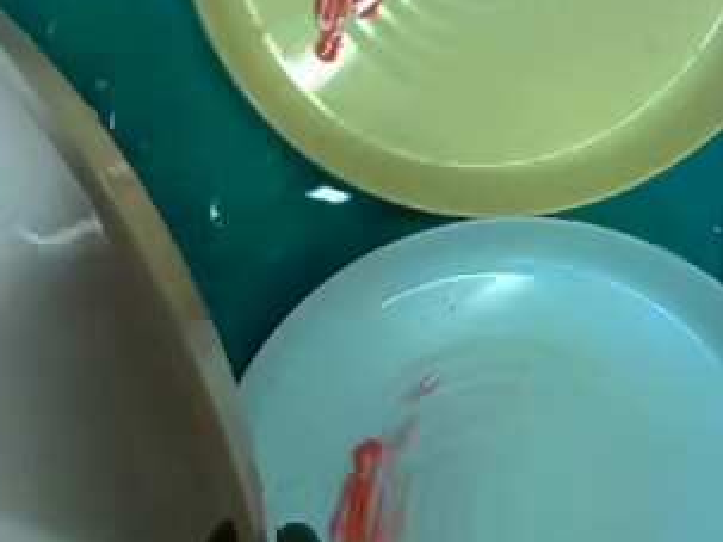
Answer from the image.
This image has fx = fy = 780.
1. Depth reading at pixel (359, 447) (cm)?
around 24.9 centimetres
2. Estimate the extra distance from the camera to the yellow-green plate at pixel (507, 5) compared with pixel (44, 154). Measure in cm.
around 15.2 centimetres
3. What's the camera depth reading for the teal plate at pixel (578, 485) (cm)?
around 25.6 centimetres
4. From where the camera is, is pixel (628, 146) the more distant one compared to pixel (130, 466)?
yes
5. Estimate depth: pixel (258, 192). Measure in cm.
around 25.2 centimetres
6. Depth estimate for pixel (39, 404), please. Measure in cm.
around 10.6 centimetres
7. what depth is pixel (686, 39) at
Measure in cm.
around 25.0 centimetres
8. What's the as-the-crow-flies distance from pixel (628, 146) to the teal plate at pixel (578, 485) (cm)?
around 10.7 centimetres
